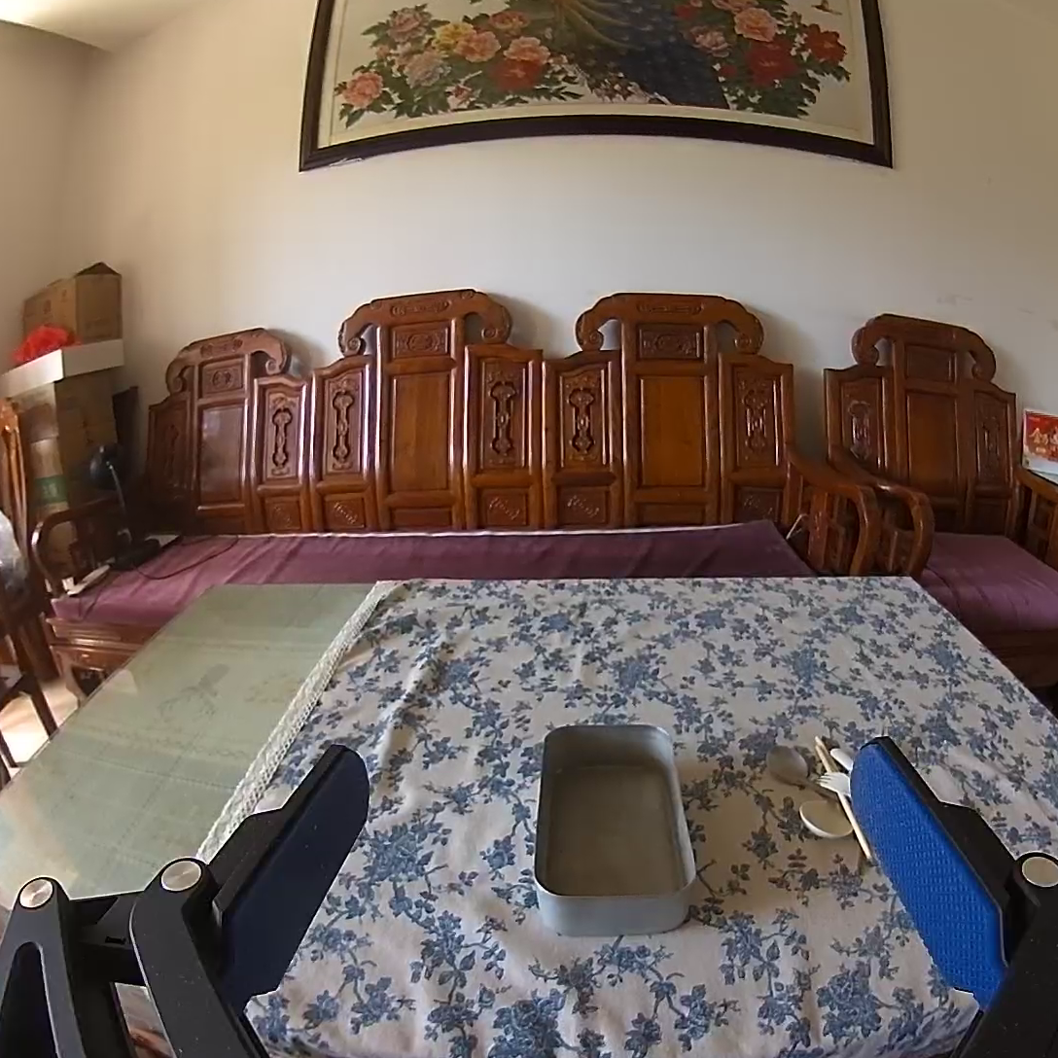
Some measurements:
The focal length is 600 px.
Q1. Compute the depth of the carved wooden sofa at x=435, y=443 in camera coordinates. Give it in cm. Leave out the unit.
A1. 161.9

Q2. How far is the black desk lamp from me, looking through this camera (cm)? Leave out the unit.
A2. 132.8

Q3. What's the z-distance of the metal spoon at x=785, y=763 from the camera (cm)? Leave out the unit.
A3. 58.5

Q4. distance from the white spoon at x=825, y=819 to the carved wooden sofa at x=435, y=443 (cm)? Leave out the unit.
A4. 144.7

